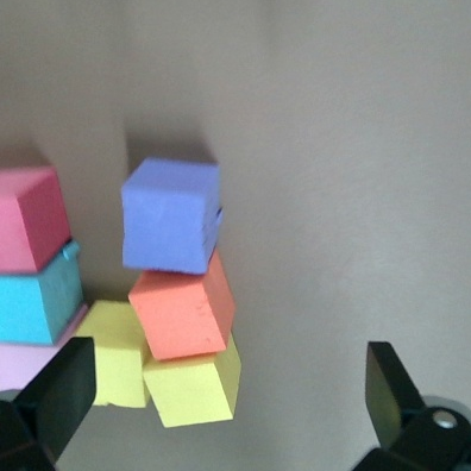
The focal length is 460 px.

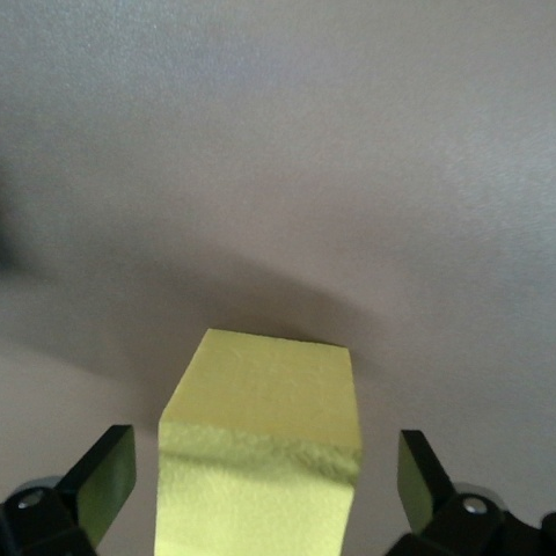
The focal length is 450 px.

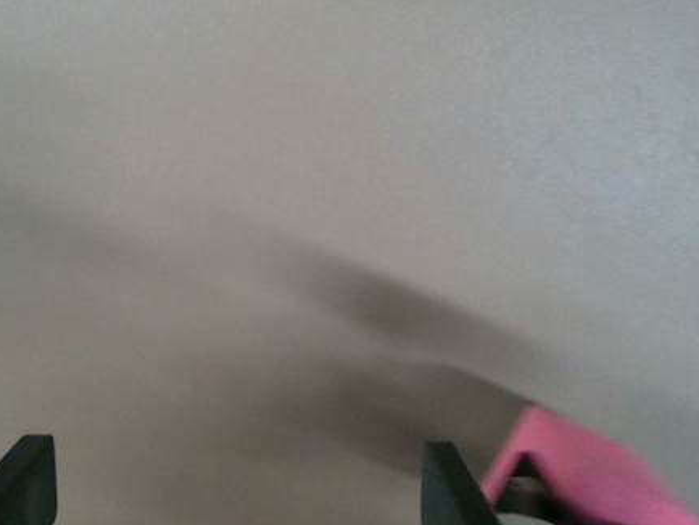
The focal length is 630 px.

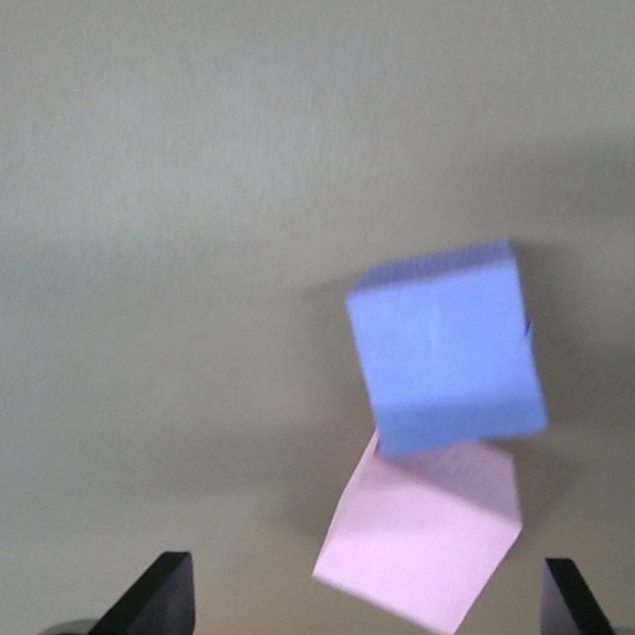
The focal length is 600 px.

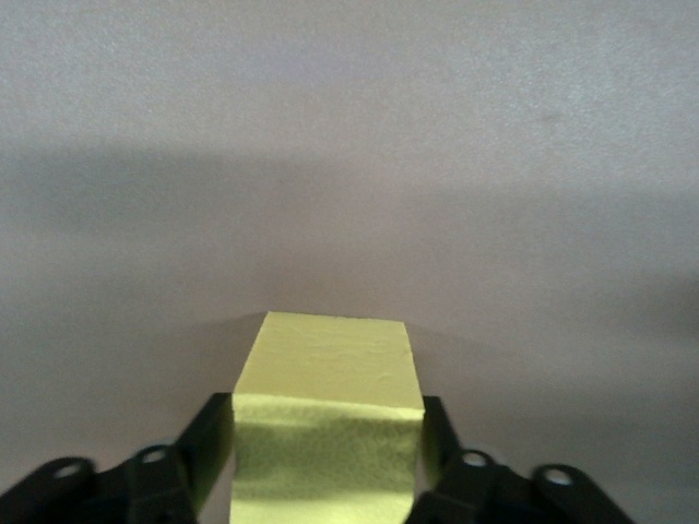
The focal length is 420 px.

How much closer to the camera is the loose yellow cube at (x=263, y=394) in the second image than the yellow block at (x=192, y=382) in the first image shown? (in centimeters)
20.0
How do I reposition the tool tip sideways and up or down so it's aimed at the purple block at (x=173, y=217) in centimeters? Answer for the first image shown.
left by 4.9, then up by 3.2
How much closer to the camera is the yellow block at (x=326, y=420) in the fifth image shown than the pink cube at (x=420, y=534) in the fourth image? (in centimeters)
10.4
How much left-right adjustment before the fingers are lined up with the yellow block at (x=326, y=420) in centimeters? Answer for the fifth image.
right by 0.3
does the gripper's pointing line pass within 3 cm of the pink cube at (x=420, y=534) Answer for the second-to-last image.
Yes
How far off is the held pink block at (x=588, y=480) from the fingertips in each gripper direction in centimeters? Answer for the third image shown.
right by 12.3, then down by 3.1, then forward by 5.8
